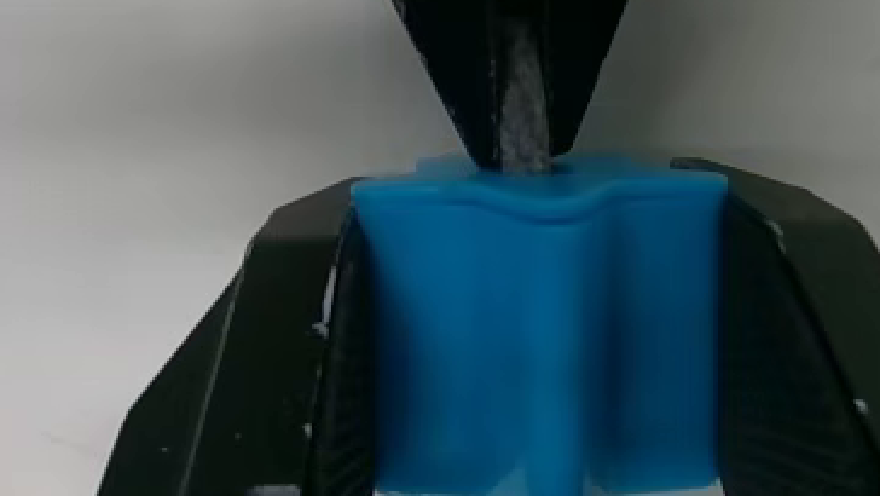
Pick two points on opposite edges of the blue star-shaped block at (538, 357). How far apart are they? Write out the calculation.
Real size ~ 2.9 cm
Opposite edges: (379, 363), (717, 351)
Size in the image = sqrt((717 - 379)**2 + (363 - 351)**2) = 338 px
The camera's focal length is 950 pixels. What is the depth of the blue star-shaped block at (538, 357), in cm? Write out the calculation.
Distance = focal length * real size / size in the image = 950 * 2.9 / 338 = 8.2 cm
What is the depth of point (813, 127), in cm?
10.3
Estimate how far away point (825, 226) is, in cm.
7.4
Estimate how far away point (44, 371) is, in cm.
10.4
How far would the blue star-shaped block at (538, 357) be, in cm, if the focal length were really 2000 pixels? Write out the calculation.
Distance = focal length * real size / size in the image = 2000 * 2.9 / 338 = 17.2 cm
